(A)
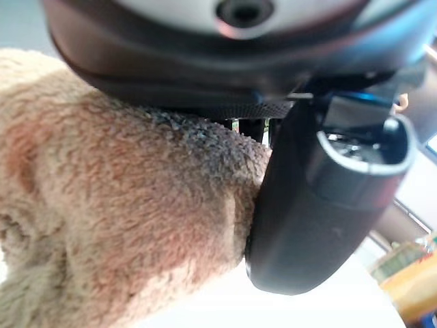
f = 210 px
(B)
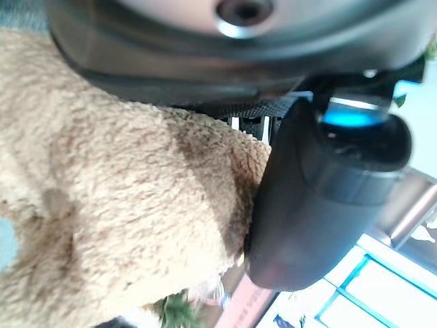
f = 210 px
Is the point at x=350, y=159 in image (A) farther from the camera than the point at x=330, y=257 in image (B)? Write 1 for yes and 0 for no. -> 0
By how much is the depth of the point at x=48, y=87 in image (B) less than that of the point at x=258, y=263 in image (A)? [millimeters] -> 22
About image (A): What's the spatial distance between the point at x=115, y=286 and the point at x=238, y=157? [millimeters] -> 57
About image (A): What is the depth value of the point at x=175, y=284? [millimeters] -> 70
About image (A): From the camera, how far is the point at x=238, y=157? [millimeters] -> 79
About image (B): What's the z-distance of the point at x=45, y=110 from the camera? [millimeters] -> 61
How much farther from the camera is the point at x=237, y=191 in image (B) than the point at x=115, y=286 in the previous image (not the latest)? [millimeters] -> 22
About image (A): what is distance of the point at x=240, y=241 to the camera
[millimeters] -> 82
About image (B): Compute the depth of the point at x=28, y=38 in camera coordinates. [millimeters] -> 60
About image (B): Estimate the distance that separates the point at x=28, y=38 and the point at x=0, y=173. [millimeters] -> 42
